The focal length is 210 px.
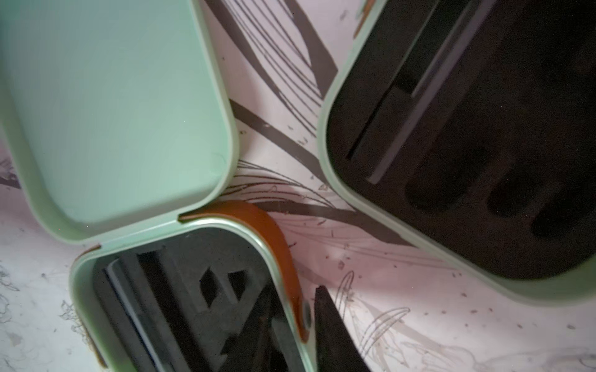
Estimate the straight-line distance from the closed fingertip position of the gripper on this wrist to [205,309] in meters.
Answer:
0.043

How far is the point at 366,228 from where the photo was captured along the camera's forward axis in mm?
94

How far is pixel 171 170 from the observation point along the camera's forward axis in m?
0.098

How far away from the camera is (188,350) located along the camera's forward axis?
107mm

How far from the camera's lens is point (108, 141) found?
0.327 ft

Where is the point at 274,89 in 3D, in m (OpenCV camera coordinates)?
(-0.008, -0.035, 0.086)

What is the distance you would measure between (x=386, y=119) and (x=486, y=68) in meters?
0.036

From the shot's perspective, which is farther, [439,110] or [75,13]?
[75,13]

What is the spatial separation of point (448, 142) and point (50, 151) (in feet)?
0.593

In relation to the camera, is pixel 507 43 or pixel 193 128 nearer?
pixel 507 43

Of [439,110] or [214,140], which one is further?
[214,140]

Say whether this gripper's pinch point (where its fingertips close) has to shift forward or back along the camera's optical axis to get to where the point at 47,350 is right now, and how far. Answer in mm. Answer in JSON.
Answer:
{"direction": "forward", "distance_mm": 49}

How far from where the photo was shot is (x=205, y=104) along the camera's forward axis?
90 millimetres

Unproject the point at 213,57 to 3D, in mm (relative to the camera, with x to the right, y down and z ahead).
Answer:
(-33, -47, 85)

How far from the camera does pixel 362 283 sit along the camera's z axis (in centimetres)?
10.0

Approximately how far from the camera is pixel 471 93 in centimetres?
7.0

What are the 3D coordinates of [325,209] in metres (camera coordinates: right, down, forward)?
(0.014, 0.012, 0.094)

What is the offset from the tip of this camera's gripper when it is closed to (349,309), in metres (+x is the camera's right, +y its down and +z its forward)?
(0.027, 0.009, 0.009)

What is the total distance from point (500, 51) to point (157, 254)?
0.153 metres

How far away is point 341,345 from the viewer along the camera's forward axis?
63 millimetres

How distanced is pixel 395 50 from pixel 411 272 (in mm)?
86

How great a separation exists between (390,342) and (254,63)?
5.43 inches

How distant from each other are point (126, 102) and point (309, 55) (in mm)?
84

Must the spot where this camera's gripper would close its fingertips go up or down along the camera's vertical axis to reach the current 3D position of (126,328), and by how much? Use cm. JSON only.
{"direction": "down", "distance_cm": 2.0}

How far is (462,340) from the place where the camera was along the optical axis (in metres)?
0.099
